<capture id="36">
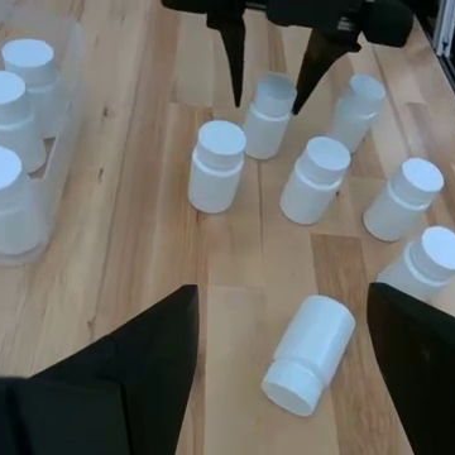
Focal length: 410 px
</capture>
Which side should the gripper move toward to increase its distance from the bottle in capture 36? Left
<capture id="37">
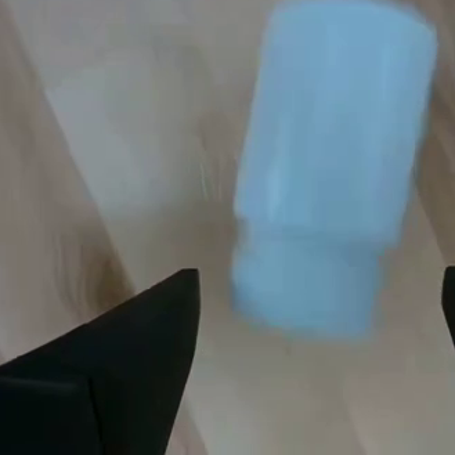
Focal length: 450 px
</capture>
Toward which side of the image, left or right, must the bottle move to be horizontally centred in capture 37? Left
